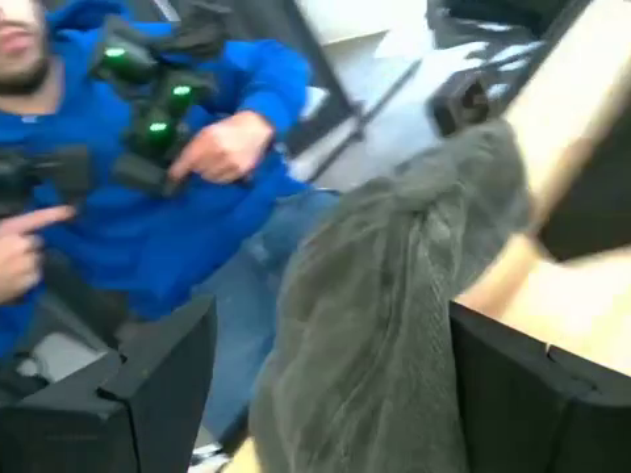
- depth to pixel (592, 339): 0.22 m
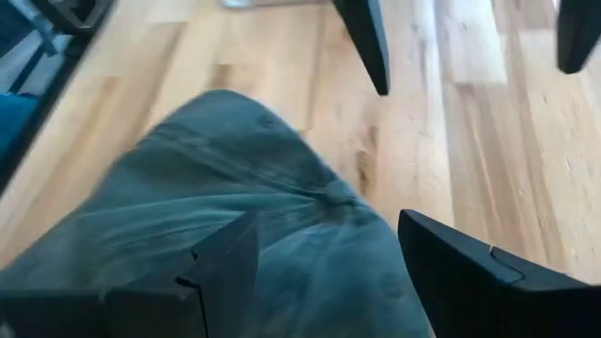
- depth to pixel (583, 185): 0.17 m
